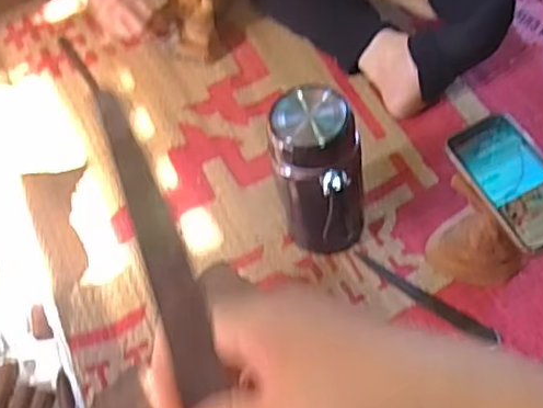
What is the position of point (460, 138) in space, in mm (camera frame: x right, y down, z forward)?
(188, -65, 641)

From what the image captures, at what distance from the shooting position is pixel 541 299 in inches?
28.52

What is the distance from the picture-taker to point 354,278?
30.51 inches

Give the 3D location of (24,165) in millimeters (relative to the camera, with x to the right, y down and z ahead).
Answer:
(-334, -53, 937)

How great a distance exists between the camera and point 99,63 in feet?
3.336

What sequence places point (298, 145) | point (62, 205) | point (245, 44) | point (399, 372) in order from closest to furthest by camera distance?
point (399, 372), point (298, 145), point (62, 205), point (245, 44)

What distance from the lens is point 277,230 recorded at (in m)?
0.831

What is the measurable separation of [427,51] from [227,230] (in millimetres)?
339

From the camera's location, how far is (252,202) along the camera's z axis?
858 millimetres

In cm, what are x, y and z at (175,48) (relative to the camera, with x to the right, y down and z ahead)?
(-13.7, -22.3, 96.9)

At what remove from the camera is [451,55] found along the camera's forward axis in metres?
0.819

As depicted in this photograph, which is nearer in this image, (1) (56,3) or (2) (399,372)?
(2) (399,372)

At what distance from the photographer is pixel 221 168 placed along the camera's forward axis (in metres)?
0.885

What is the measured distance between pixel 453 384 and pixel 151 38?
33.84 inches

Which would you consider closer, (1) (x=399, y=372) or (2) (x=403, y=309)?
(1) (x=399, y=372)

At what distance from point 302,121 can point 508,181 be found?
0.207 m

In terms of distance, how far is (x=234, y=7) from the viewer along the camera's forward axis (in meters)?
1.035

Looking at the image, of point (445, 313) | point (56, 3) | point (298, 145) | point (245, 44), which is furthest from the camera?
point (56, 3)

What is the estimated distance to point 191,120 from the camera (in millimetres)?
929

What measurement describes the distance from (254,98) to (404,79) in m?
0.219

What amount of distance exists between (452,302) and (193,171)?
37.3 cm

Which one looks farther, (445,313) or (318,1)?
(318,1)

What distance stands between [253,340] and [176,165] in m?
0.650
